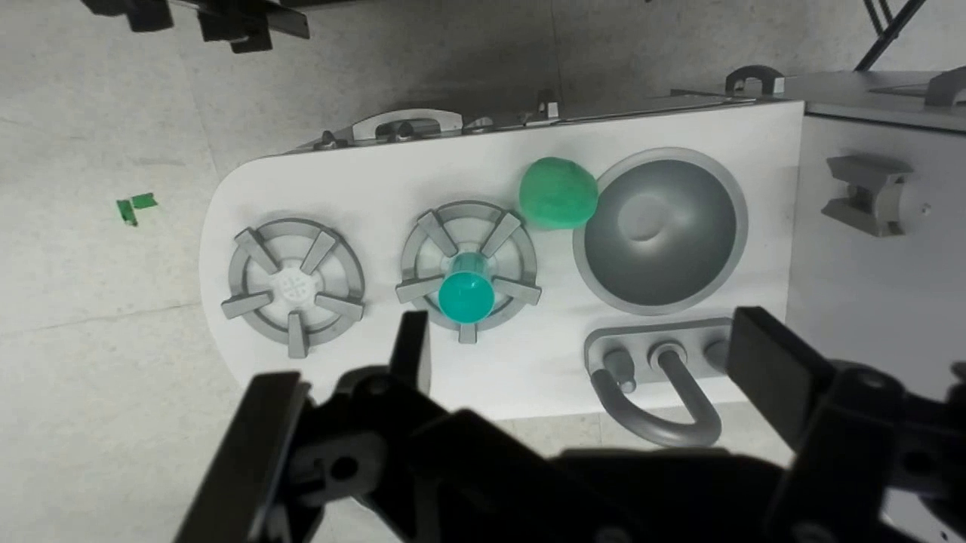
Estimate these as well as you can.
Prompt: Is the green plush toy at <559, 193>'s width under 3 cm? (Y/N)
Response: N

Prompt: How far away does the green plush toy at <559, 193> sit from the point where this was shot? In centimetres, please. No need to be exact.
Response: 49 cm

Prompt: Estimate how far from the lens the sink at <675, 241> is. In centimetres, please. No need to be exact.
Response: 55 cm

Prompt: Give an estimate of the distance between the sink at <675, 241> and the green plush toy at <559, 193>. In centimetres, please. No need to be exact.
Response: 14 cm

